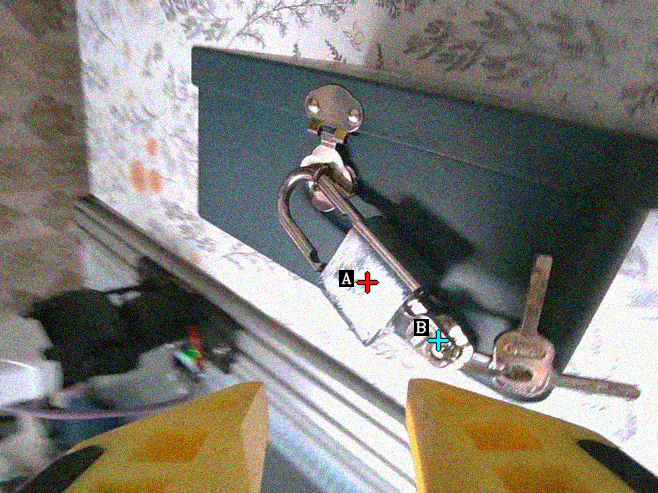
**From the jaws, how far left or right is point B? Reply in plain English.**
The sideways correction needed to align the end effector with point B is 2.9 centimeters right.

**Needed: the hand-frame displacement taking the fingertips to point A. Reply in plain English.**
In the tool frame, point A is offset from the fingertips by 0.9 centimeters right, 1.4 centimeters up and 2.9 centimeters forward.

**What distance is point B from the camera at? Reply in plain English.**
The estimated depth of point B from the camera is 11.1 centimeters.

